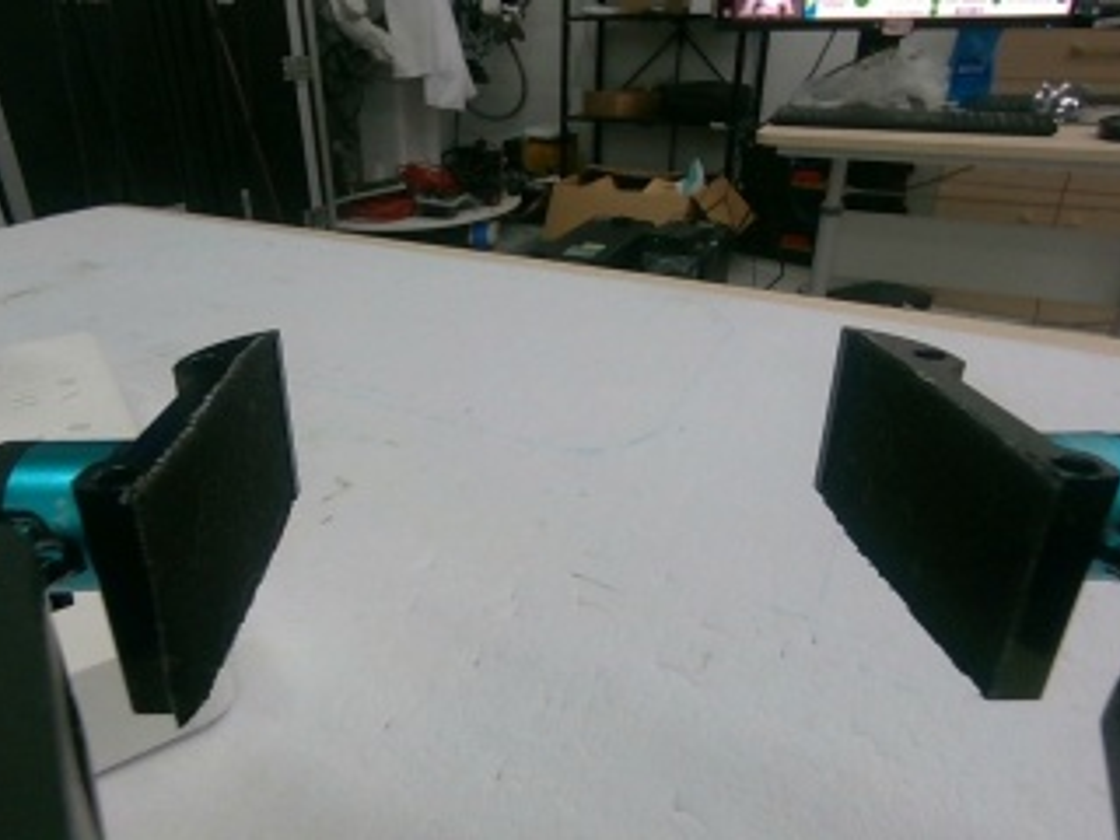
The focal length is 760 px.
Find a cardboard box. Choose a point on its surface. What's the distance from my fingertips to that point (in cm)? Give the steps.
Where the fingertips would meet: pixel (556, 463), depth ≈ 11.2 cm
Cardboard box: pixel (603, 194), depth ≈ 249.0 cm
Forward = object depth - fingertip depth = 249.0 - 11.2 = 237.8 cm
Right of the fingertips ≈ 34.4 cm
Down from the fingertips ≈ -74.1 cm
Total distance = √(forward² + right² + down²) = √(237.8² + 34.4² + (-74.1)²) = 251.4 cm
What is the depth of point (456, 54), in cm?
271.7
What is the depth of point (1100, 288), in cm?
152.1
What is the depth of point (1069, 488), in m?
0.070
